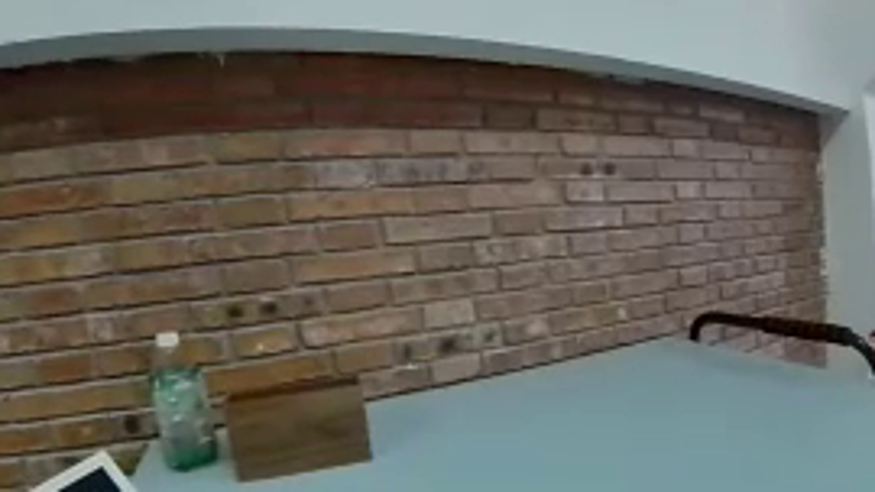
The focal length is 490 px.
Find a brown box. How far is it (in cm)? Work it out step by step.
Position in the image: (296, 425)
Opposite edges: (228, 439), (366, 417)
Apparent span = √((366 - 228)² + (439 - 417)²) = 140 px
Physical span ≈ 18.6 cm
Distance = focal length × physical span / apparent span = 490 × 18.6 / 140 = 65.1 cm
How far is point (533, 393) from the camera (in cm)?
87.8
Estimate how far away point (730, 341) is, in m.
1.302
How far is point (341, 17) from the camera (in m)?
0.720
